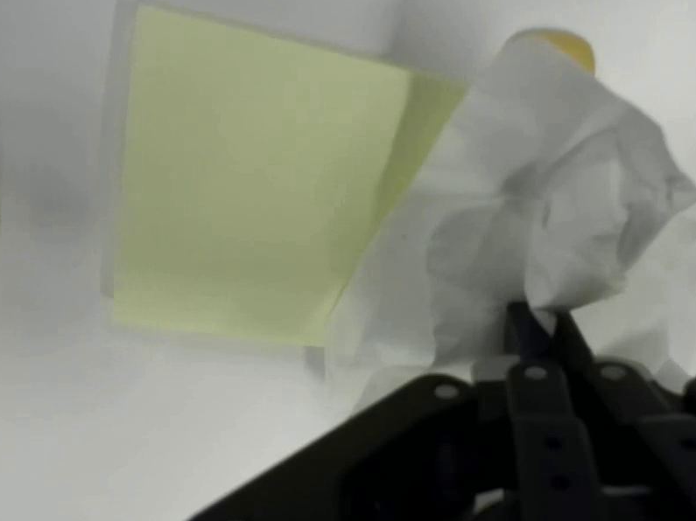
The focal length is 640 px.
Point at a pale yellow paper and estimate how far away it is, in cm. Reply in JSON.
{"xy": [284, 128], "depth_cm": 15.2}
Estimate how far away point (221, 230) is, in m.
0.160
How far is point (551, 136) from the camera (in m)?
0.146
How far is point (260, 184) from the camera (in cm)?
15.7
